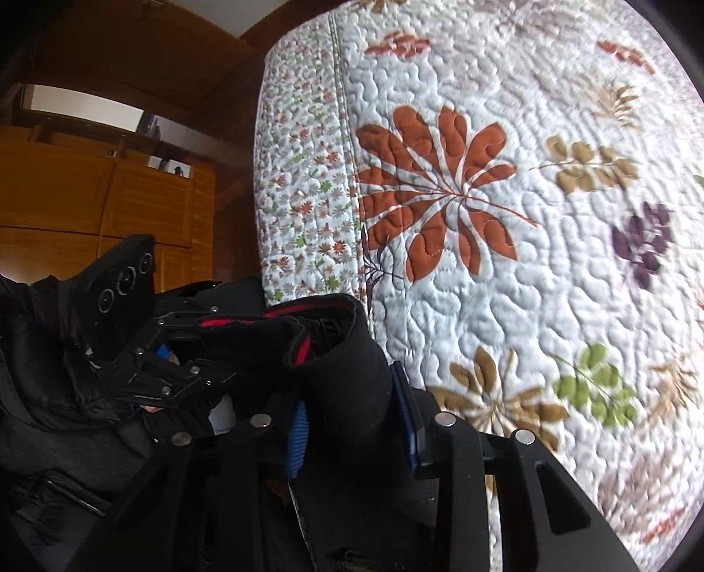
### The point at (397,486): how much farther than the point at (420,459)? (Unit: metres) Return JSON.
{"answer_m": 0.039}

### Along the viewing direction, how far away is the point at (423,357)? (Unit: metres) Return JSON.
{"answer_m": 0.215}

### Of the point at (203,99) and the point at (485,467), which one is farther from the camera? Return JSON.
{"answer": "point at (203,99)"}

### Camera-to-point at (281,146) range? (Unit: metres) Return JSON.
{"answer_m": 0.291}

